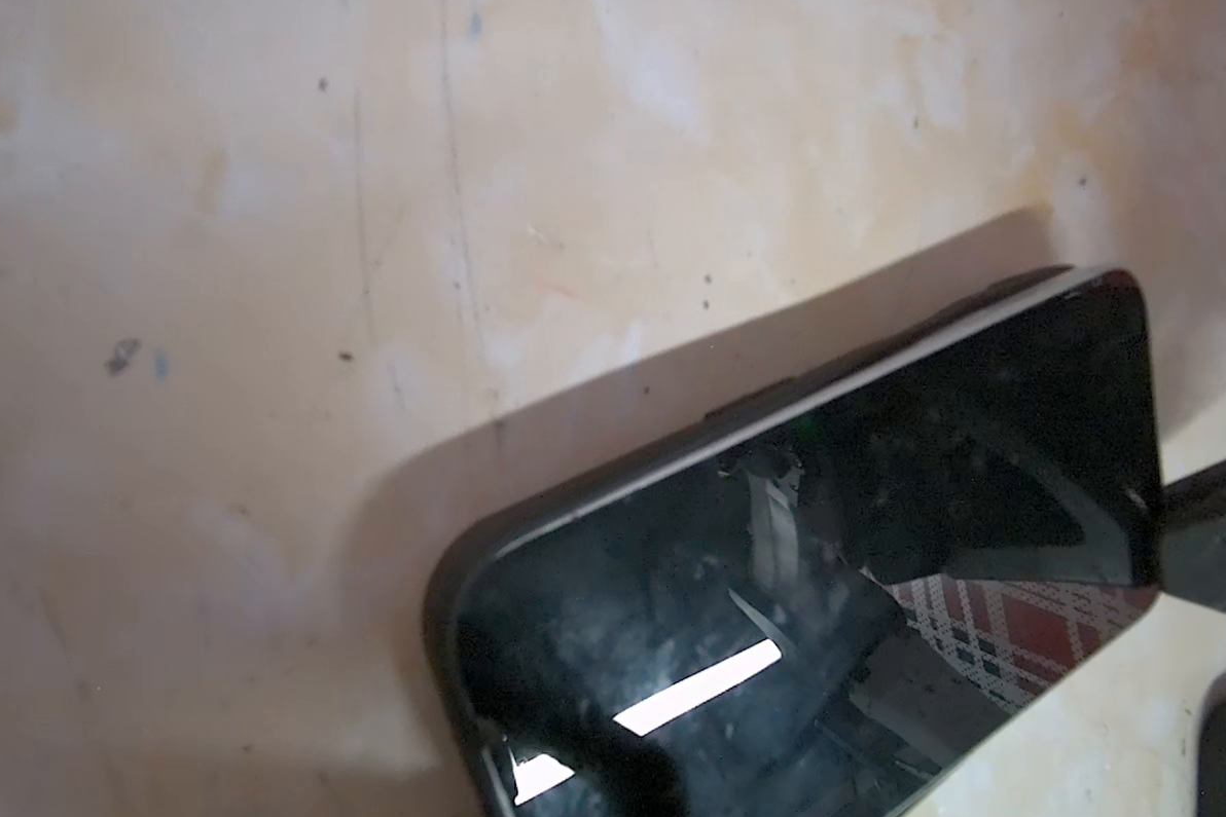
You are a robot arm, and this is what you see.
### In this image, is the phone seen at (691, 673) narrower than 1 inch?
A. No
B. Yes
A

